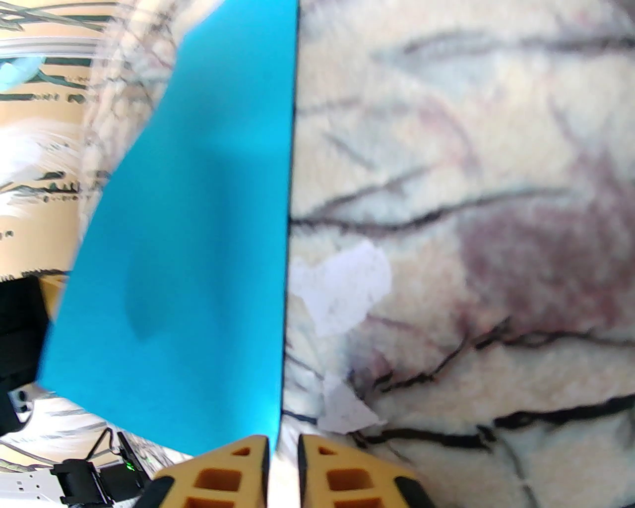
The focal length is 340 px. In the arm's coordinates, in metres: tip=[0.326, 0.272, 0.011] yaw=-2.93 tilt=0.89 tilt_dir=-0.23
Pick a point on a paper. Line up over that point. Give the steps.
Paper: pixel (189, 248)
Going straight down, the gripper lands at: (317, 410)
Offset right in the image ~ -0.055 m
Offset up in the image ~ 0.048 m
Image right, in the arm's axes = (cos(yaw), sin(yaw)) = (cos(-2.93), sin(-2.93)) = (-0.978, -0.210)
Image up, in the arm's axes = (-sin(yaw), cos(yaw)) = (0.210, -0.978)
Move = offset right * image right + offset up * image up = -0.055 * (-0.978, -0.210) + 0.048 * (0.210, -0.978) = (0.064, -0.035) m
Goal = tip + move = (0.326, 0.272) + (0.064, -0.035) = (0.390, 0.237) m
Distance to move = sqrt(0.064**2 + (-0.035)**2) = 0.073 m
Lined up before moving (within 0.02 m)? 0.073 >= 0.02, so no
